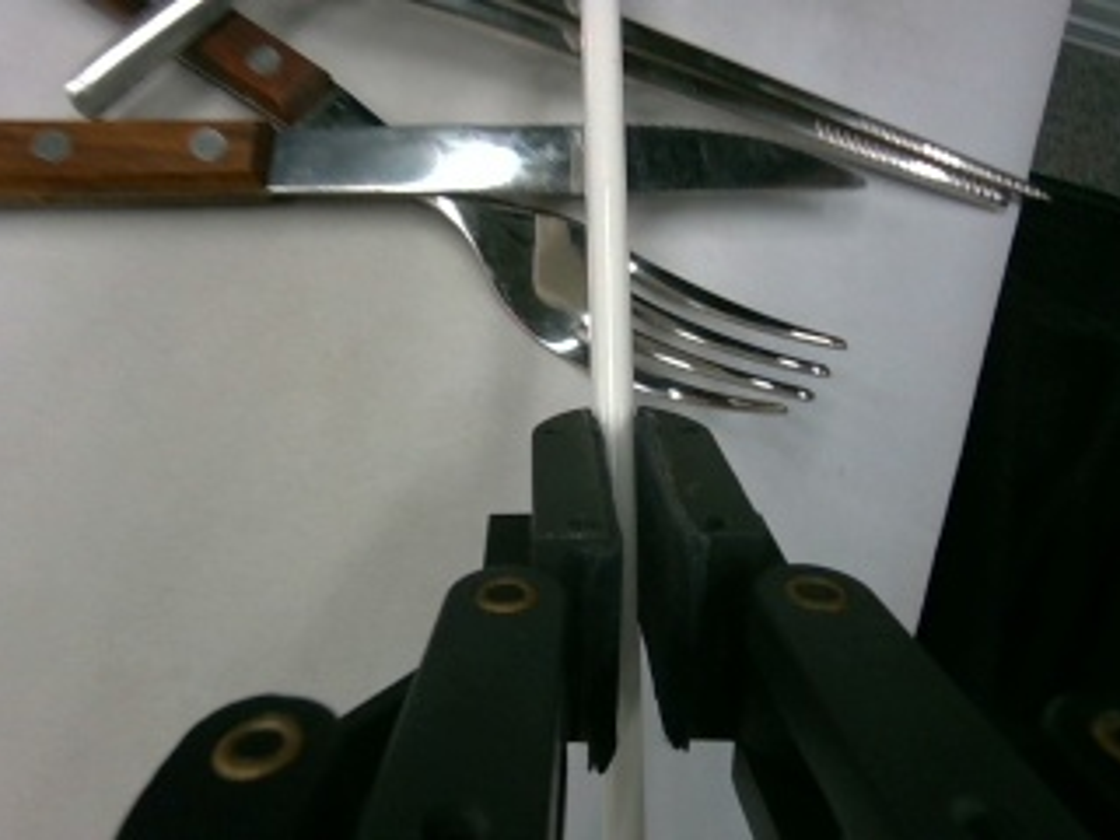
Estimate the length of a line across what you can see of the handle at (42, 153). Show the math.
Actual span ~ 1.4 cm
Opposite edges: (42, 124), (42, 204)
Span in the image = 204 - 124 = 80 px
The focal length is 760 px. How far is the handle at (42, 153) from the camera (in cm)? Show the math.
Distance = focal length * actual span / span in the image = 760 * 1.4 / 80 = 13.3 cm
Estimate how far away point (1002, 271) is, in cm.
14.5
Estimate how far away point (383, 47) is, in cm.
15.3
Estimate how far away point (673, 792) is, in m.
0.103
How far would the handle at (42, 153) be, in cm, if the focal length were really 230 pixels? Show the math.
Distance = focal length * actual span / span in the image = 230 * 1.4 / 80 = 4.0 cm
